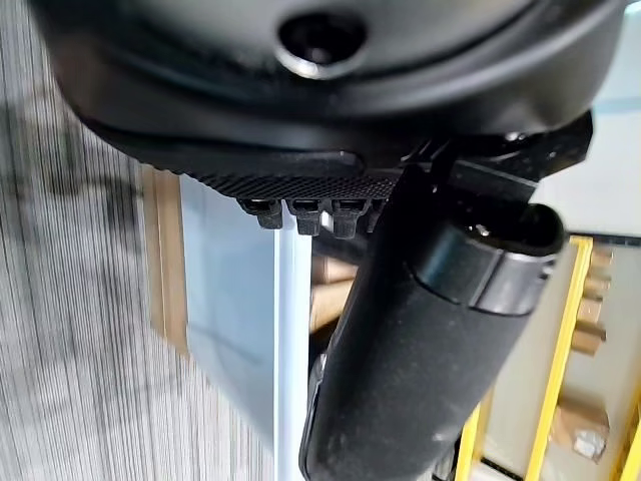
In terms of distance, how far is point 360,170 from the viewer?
70mm

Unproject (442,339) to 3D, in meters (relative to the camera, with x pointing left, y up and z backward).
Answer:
(-0.022, -0.018, -0.064)

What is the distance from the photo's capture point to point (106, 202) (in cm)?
53.9

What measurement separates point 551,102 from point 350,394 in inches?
2.89

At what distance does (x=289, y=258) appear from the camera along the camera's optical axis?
25.3 centimetres

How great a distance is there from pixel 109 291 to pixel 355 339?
0.657 m

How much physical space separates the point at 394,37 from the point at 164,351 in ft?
2.549

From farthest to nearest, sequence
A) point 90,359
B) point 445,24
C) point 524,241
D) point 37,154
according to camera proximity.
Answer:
point 90,359 → point 37,154 → point 524,241 → point 445,24

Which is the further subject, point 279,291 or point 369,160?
point 279,291

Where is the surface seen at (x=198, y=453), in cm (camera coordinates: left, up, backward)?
(35.6, -51.3, -78.8)

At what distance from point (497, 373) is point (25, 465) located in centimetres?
81.2

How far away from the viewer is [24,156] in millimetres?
450

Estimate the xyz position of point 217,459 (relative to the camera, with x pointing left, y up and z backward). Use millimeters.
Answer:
(327, -563, -839)

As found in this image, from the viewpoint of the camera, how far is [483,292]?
0.191 feet

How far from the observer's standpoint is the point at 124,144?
60 mm

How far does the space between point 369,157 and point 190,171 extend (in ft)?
0.132

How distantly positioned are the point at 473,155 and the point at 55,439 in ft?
2.662

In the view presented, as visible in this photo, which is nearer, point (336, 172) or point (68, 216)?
point (336, 172)

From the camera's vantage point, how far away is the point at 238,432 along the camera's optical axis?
877mm

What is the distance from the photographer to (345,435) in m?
0.079

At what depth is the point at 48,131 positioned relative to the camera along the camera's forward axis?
0.464 metres

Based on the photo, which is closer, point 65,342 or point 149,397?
point 65,342

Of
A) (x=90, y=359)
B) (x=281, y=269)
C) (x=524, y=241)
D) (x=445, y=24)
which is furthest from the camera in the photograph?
(x=90, y=359)
